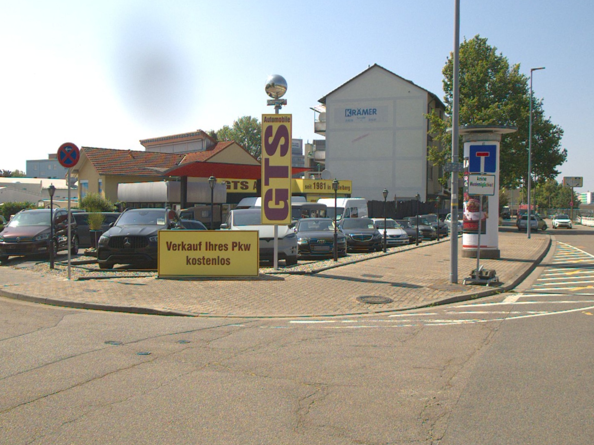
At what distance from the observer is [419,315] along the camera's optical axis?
11.1 m

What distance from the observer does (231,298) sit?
12.9 metres

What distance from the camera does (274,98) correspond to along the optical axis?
16.0 meters

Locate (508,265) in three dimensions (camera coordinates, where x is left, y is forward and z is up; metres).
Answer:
(-6.39, 20.16, -1.22)

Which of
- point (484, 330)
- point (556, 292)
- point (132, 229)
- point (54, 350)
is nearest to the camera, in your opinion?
point (54, 350)

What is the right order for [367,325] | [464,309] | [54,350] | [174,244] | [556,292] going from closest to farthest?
[54,350] → [367,325] → [464,309] → [556,292] → [174,244]

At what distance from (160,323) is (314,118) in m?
57.9

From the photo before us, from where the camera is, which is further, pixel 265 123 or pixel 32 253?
pixel 32 253

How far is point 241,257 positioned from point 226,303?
10.5ft

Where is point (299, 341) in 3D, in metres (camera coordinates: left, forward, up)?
(-0.03, 8.74, -1.50)

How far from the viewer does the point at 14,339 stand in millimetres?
8319

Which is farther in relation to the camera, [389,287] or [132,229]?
[132,229]

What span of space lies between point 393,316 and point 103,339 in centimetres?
488

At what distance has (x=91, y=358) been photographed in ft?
23.6

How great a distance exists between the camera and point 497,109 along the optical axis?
58.5m

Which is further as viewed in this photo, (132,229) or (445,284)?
(132,229)

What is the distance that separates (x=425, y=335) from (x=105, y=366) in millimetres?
4355

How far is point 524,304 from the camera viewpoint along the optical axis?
39.6 ft

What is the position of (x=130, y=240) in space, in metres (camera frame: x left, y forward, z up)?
(4.52, 17.65, -0.46)

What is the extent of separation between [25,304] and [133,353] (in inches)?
224

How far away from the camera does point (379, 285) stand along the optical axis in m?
14.2

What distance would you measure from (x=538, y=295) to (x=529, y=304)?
1499 mm

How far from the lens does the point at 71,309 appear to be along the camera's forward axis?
39.2ft
